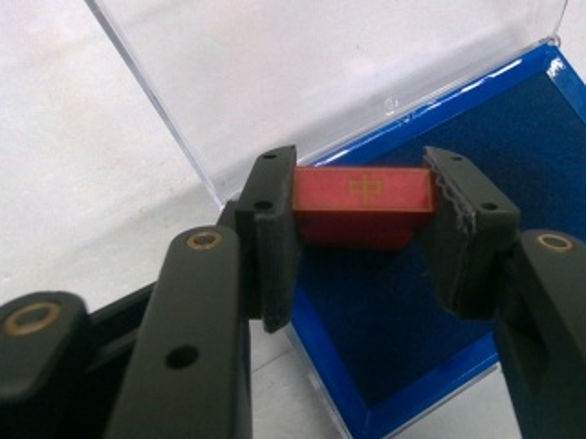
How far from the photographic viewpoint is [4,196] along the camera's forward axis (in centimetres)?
15.1

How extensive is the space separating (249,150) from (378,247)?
2.42 inches

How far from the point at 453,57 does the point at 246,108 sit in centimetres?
8.7

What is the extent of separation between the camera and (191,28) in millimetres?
165

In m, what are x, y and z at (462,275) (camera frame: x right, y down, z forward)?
(0.036, 0.012, 0.082)

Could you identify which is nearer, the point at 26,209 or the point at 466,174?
the point at 466,174

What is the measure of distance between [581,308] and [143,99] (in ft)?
0.509

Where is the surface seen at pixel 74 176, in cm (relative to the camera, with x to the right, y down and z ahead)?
(-7.9, -1.6, 15.2)

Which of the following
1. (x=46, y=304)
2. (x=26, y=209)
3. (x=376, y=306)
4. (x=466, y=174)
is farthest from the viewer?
(x=26, y=209)

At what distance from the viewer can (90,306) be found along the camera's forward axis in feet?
0.457

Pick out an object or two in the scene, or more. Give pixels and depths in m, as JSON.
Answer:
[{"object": "small red block", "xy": [363, 198], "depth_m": 0.100}, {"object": "open blue-lined case", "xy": [530, 172], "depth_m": 0.129}]

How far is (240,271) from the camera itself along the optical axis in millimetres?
71

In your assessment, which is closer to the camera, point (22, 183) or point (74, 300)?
point (74, 300)

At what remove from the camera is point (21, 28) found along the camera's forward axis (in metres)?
0.169

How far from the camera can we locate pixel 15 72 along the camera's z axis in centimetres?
16.4

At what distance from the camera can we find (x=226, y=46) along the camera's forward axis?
163 millimetres

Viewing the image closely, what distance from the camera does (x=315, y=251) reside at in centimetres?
12.6

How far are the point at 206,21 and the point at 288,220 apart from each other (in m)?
0.115
